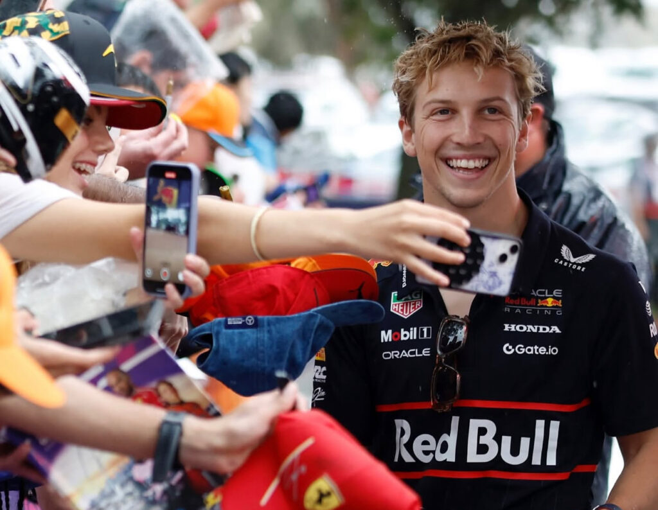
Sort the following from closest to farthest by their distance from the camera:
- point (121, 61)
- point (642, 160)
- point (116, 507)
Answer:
point (116, 507) → point (121, 61) → point (642, 160)

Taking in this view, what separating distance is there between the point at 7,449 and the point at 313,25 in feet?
112

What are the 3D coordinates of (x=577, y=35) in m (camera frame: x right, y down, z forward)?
(2.21, -1.95, 8.72)

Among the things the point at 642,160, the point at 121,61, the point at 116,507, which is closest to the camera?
the point at 116,507

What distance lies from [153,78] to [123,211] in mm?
3203

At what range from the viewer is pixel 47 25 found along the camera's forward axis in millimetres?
2785

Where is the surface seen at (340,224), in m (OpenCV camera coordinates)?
(0.02, -0.06, 2.07)

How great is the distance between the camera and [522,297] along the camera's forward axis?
2.92 m

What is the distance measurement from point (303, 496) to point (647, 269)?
2955mm

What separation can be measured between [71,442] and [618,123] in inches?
603

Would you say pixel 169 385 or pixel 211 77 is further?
pixel 211 77

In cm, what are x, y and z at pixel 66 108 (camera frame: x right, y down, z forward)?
(-60, -33, 224)

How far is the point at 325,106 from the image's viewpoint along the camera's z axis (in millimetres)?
19750

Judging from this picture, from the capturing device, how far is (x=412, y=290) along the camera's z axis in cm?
303

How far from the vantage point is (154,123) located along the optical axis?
287cm

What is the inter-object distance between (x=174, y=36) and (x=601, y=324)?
10.7ft

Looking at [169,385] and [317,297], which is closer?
[169,385]

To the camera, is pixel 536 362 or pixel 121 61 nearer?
pixel 536 362

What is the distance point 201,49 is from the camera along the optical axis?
543 cm

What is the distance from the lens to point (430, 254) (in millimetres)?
1978

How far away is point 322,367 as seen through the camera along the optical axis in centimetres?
307

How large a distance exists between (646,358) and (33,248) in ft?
5.76

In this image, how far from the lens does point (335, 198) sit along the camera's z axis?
42.7ft
